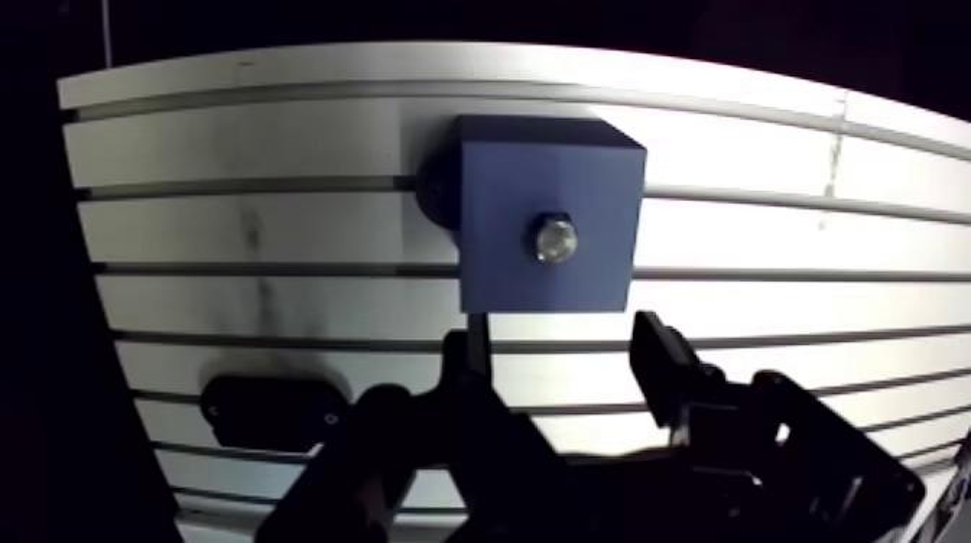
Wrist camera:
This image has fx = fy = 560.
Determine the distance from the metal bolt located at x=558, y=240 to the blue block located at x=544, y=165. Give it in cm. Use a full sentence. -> The segment joining the metal bolt located at x=558, y=240 and the blue block located at x=544, y=165 has a length of 3.0 centimetres.
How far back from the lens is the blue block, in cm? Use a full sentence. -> Measured from the camera, the blue block is 21.2 centimetres away.
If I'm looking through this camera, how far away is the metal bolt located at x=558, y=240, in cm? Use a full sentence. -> The distance from the camera to the metal bolt located at x=558, y=240 is 21.8 centimetres.
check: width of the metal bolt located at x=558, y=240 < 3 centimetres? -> Yes
